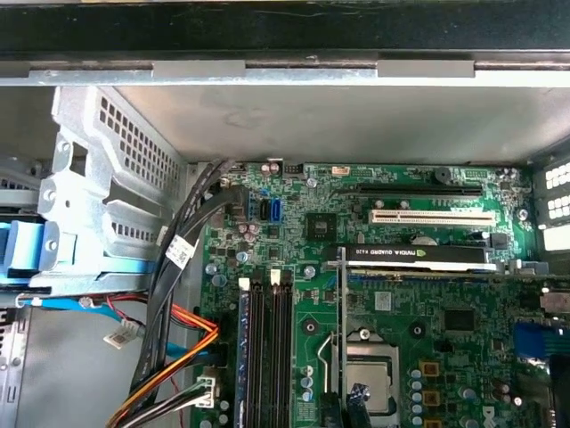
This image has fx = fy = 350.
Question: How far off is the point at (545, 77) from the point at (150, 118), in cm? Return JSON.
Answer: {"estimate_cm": 13.2}

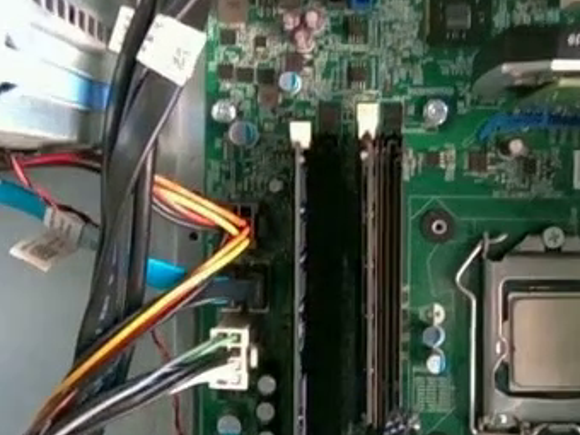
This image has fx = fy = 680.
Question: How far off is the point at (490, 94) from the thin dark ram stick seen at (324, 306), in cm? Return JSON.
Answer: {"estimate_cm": 8.6}

